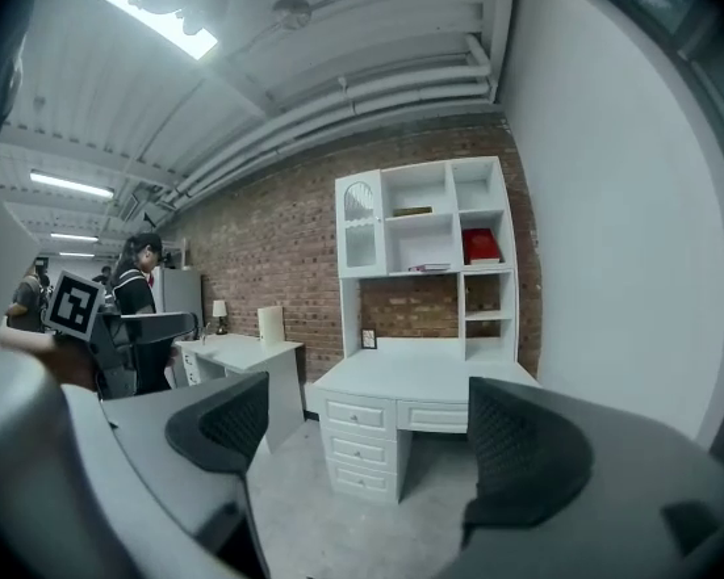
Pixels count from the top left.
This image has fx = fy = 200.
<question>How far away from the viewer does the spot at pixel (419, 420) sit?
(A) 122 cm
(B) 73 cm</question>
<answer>(B) 73 cm</answer>
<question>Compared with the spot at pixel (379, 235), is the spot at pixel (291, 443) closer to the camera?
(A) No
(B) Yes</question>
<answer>(A) No</answer>
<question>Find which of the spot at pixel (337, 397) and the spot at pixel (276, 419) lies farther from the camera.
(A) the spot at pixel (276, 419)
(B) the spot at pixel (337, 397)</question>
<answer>(A) the spot at pixel (276, 419)</answer>
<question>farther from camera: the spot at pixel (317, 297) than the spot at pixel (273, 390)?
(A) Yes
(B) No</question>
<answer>(A) Yes</answer>
